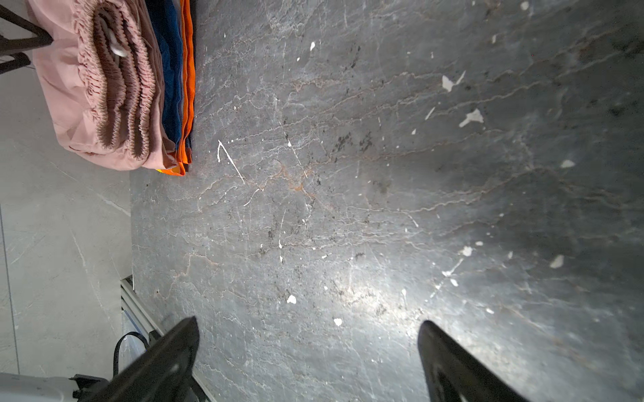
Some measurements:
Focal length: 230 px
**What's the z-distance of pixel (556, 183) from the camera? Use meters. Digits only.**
0.111

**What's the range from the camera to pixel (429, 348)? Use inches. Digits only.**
3.4

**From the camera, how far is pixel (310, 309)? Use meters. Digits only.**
0.211

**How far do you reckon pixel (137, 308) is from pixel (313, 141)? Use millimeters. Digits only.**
585

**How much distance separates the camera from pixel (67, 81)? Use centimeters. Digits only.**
23.7

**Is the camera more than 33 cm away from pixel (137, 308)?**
Yes.

